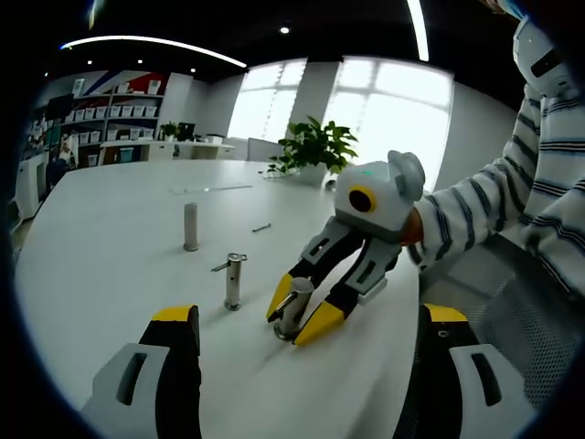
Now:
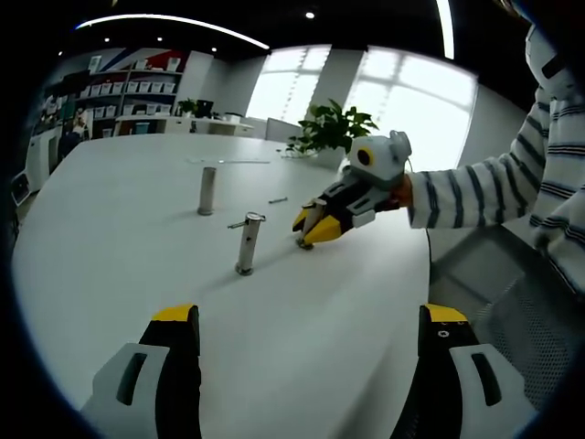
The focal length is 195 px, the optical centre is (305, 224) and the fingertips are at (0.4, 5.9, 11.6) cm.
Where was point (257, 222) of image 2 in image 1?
[238, 263]
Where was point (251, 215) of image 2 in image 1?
[233, 256]
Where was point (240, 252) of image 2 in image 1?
[227, 290]
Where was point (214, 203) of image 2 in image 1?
[198, 239]
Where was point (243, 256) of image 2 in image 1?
[230, 293]
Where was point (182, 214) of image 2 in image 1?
[168, 249]
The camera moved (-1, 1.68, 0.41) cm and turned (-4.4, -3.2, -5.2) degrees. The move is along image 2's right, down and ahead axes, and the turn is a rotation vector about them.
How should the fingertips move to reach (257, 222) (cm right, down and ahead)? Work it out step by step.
Match in image 1: (238, 263)
Lens distortion: small
Without the rotation = (238, 263) rotated by (4.4, 3.2, 5.2) degrees = (248, 242)
Shift in y = 242 − 222 = 20 px
Pixels from centre = 242 − 224 = 18 px
Depth = (focal length × move down − pixels from centre × move ahead) ÷ shift = (195 × 1.68 − 18 × 0.41) ÷ 20 = (327.6 − 7.38) ÷ 20 = 320.22 ÷ 20 = 16.0 cm
Right of the camera = (x − centre x) × depth ÷ focal length = (257 − 305) × 16.0 ÷ 195 = -3.9 cm
Down from the camera = (y − centre y) × depth ÷ focal length = (222 − 224) × 16.0 ÷ 195 = -0.2 cm
Offset = (right, down, depth) − fingertips = (-3.9, -0.2, 16.0) − (0.4, 5.9, 11.6) = (-4.3, -6.1, 4.4) cm
Between the fingers? no
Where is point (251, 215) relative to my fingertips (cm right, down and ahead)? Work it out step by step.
Match in image 1: (233, 256)
Lens distortion: too large to triangulate
Depth ≈ 15.9 cm
Right of the camera = (x − centre x) × depth ÷ focal length = (251 − 305) × 15.9 ÷ 195 = -4.4 cm
Down from the camera = (y − centre y) × depth ÷ focal length = (215 − 224) × 15.9 ÷ 195 = -0.7 cm
Offset = (right, down, depth) − fingertips = (-4.4, -0.7, 15.9) − (0.4, 5.9, 11.6) = (-4.8, -6.6, 4.3) cm
Between the fingers? no
